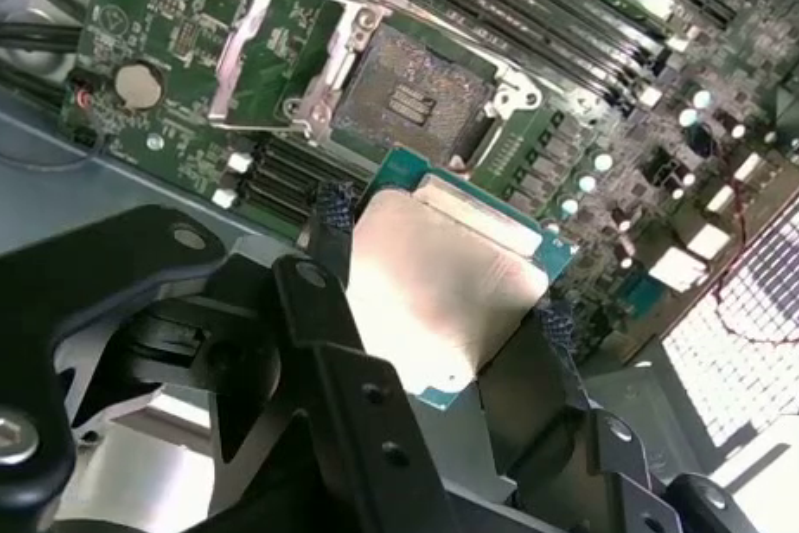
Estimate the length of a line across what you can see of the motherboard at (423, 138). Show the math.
Actual size: about 32.1 cm
Edges: (80, 138), (775, 138)
Apparent size = 775 - 80 = 695 px
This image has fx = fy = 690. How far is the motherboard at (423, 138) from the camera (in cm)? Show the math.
Distance = focal length * actual size / apparent size = 690 * 32.1 / 695 = 31.9 cm
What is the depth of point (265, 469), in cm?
9.3
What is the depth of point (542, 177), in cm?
33.2
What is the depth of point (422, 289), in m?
0.146
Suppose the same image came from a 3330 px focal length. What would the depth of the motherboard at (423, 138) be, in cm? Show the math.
Distance = focal length * actual size / apparent size = 3330 * 32.1 / 695 = 153.8 cm
